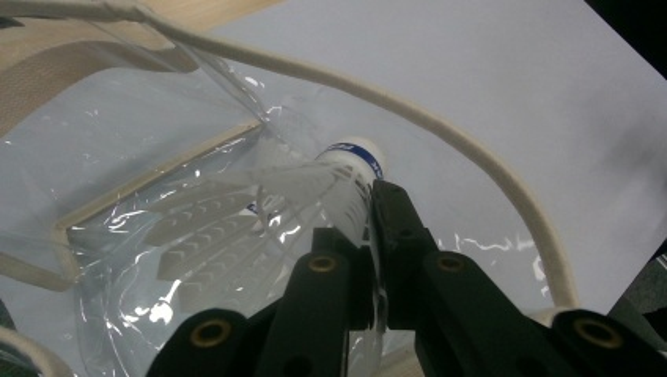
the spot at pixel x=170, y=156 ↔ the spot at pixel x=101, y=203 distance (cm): 6.9
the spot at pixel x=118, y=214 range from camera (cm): 29.0
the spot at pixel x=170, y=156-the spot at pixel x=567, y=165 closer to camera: spot at pixel x=170, y=156
